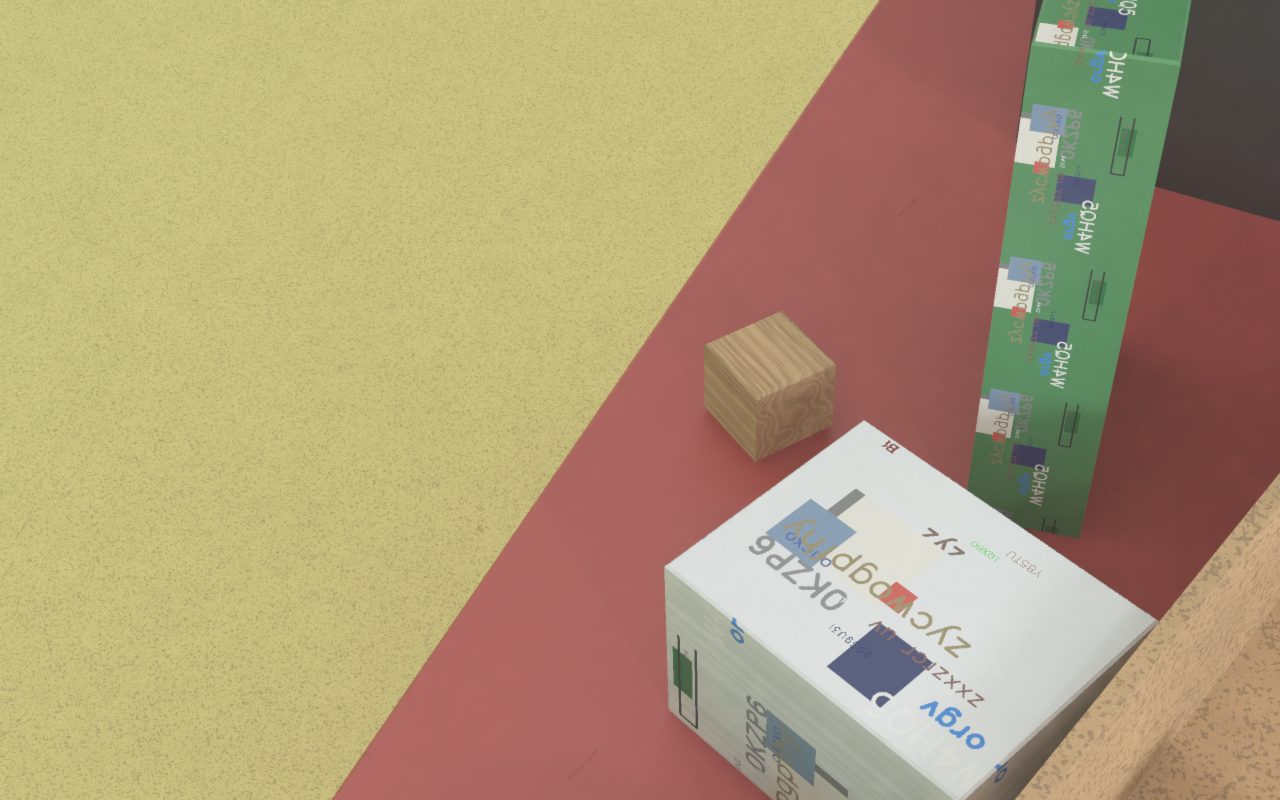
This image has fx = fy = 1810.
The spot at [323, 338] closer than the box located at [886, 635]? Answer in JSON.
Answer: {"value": false}
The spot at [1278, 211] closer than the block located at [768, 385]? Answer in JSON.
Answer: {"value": false}
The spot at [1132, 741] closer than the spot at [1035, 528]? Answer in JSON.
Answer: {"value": true}
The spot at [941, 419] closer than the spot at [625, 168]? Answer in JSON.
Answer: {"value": true}
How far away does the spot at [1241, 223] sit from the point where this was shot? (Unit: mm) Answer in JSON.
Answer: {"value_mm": 682}
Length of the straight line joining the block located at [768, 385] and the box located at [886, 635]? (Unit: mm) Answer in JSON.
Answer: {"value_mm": 136}
